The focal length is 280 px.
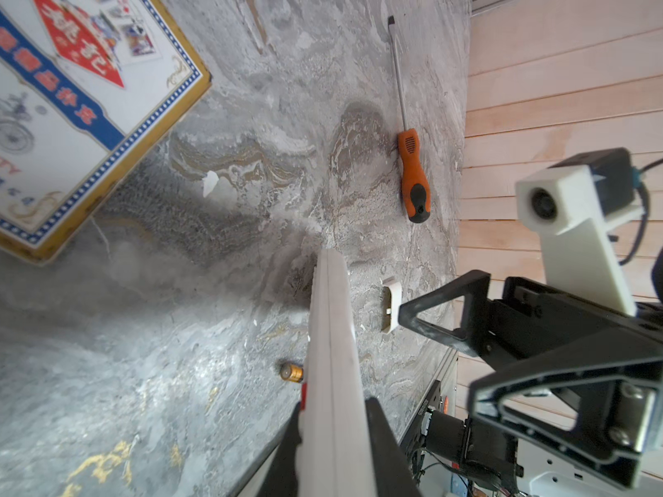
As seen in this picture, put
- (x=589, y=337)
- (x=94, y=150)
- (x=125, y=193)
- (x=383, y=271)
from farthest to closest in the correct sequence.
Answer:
1. (x=383, y=271)
2. (x=589, y=337)
3. (x=125, y=193)
4. (x=94, y=150)

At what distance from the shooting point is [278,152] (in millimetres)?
175

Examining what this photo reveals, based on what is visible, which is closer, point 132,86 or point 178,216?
point 132,86

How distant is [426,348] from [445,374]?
20.6 centimetres

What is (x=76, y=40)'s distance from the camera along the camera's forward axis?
0.085m

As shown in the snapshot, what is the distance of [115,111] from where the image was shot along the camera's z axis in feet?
0.305

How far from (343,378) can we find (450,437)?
18.65 inches

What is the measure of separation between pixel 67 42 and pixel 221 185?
0.070 metres

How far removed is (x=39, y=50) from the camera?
0.079 m

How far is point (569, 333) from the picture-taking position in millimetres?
158

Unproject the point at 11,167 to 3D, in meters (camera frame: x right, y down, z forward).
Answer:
(-0.085, -0.020, 0.076)

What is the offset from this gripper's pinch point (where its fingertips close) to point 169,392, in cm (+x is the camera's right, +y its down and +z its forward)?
(-7.6, 0.9, 3.7)

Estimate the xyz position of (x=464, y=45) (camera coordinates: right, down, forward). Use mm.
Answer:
(265, -375, 561)

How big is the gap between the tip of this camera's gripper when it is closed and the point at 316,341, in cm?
2.4

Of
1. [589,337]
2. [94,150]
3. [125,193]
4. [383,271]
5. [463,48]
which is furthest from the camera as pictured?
[463,48]

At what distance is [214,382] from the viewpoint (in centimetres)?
14.8

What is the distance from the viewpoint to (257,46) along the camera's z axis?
15.8 centimetres

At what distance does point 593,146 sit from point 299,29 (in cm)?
66.0

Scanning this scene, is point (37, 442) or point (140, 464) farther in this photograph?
point (140, 464)

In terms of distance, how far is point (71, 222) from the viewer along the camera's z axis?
0.086 metres

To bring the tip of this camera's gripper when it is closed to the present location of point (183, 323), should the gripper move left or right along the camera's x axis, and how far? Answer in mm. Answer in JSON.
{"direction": "left", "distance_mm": 71}

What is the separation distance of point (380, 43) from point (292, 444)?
1.030ft

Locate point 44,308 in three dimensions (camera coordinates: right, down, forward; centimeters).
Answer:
(-9.7, 1.9, 9.5)

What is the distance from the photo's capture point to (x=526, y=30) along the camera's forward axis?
23.13 inches

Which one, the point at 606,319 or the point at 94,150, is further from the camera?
the point at 606,319

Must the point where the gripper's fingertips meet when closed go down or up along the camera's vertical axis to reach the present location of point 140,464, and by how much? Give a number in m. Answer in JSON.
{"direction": "down", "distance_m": 0.036}
